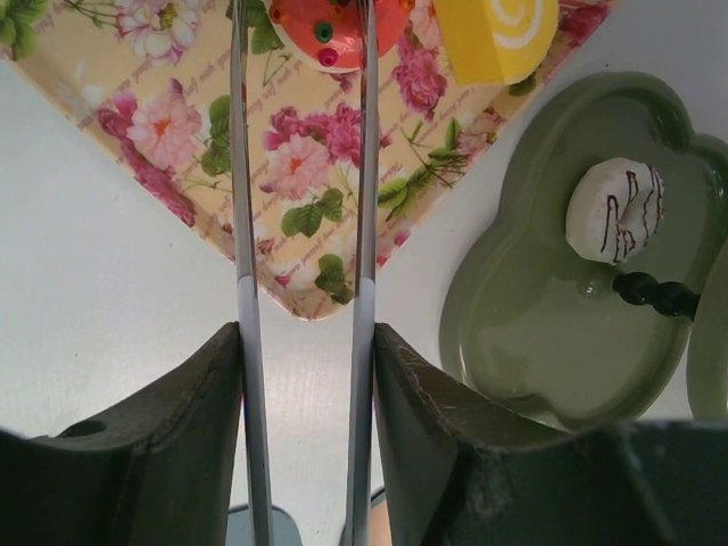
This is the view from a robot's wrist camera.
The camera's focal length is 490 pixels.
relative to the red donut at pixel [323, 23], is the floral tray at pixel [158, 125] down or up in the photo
Down
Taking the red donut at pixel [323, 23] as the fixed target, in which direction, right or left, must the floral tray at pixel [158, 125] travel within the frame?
Right
